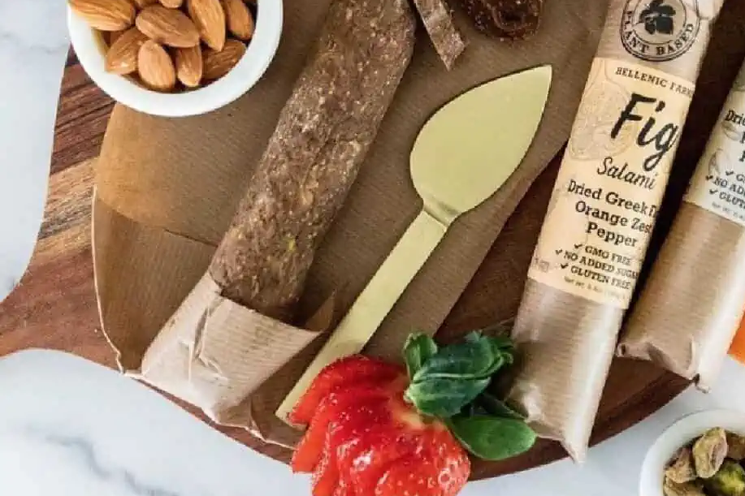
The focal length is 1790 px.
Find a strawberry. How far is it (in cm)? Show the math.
Location: (406, 432)
Endpoints: (313, 480), (511, 360)
Span in the image = sqrt((511 - 313)^2 + (480 - 360)^2) = 232 px
Real span ≈ 8.6 cm
Depth = focal length * real span / span in the image = 1790 * 8.6 / 232 = 66.4 cm
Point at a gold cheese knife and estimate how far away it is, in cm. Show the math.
Location: (446, 193)
Endpoints: (285, 418), (534, 66)
Span in the image = sqrt((534 - 285)^2 + (418 - 66)^2) = 431 px
Real span ≈ 16.7 cm
Depth = focal length * real span / span in the image = 1790 * 16.7 / 431 = 69.4 cm
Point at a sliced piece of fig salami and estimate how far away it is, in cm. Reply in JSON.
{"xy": [317, 141], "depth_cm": 67.2}
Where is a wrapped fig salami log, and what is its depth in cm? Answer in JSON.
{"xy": [623, 152], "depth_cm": 66.4}
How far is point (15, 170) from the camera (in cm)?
73.8
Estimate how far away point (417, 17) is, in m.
0.693
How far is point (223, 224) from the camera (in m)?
0.699
